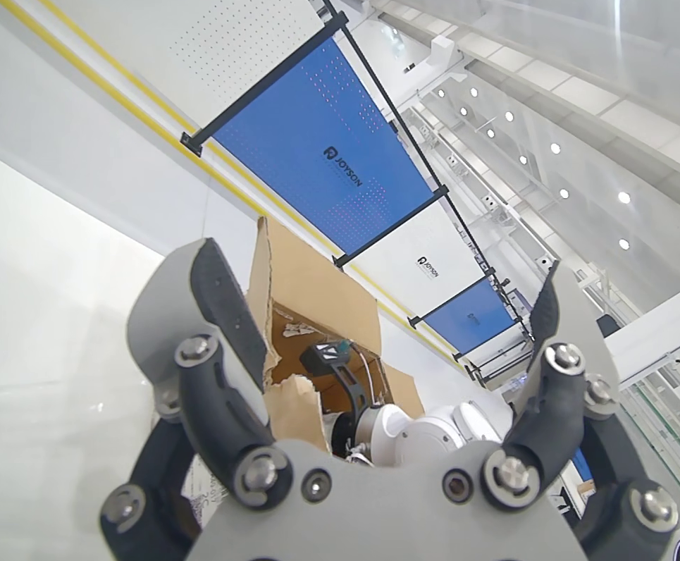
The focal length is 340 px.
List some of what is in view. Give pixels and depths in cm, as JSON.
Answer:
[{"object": "box", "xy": [314, 294], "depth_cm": 53.6}]

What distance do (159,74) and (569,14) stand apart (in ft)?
31.480

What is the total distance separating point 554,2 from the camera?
21.960 feet

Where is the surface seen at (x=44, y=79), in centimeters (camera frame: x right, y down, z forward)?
(-121.2, -81.2, 138.2)

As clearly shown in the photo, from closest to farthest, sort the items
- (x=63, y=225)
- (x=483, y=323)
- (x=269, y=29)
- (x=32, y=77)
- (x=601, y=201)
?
(x=63, y=225), (x=32, y=77), (x=269, y=29), (x=483, y=323), (x=601, y=201)

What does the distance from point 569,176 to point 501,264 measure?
309.1 centimetres

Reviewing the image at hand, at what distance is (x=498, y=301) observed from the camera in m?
4.019

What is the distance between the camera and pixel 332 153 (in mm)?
2290

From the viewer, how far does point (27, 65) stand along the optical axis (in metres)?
1.341

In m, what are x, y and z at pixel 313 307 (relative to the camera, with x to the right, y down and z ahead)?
(-0.037, 0.040, 0.520)

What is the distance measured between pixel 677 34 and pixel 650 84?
3.760 feet

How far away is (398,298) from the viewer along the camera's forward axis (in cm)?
358.8

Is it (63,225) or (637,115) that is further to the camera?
(637,115)

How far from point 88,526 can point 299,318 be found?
0.940 ft

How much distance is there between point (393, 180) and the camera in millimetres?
2527

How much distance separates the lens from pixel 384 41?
9402 millimetres

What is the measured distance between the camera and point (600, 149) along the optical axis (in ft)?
23.591

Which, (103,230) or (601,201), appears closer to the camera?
(103,230)
